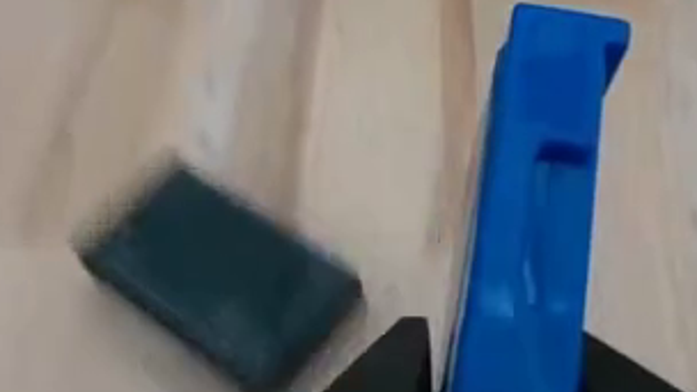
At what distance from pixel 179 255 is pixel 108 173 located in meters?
0.050

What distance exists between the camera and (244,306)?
0.531 ft

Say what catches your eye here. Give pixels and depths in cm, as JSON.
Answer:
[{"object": "blue flat rectangle", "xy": [530, 251], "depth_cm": 8.1}]

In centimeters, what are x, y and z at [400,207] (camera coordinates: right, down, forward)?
(1.4, 0.3, 19.1)

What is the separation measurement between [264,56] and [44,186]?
7.2cm

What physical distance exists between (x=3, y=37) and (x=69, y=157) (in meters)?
0.059

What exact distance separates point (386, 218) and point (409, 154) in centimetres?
2.1

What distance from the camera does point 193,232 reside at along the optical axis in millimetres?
175

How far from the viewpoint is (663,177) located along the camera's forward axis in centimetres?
18.6

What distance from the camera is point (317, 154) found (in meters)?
0.204

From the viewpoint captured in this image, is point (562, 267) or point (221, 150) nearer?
point (562, 267)

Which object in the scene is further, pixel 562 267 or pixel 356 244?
pixel 356 244

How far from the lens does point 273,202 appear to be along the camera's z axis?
0.644 ft

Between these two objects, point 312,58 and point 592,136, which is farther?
point 312,58

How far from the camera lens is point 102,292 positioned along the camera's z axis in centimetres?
18.8

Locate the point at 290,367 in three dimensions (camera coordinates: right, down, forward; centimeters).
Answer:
(-1.2, 3.6, 15.8)

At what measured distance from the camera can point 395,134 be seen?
205 millimetres

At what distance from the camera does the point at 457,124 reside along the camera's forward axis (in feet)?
0.668
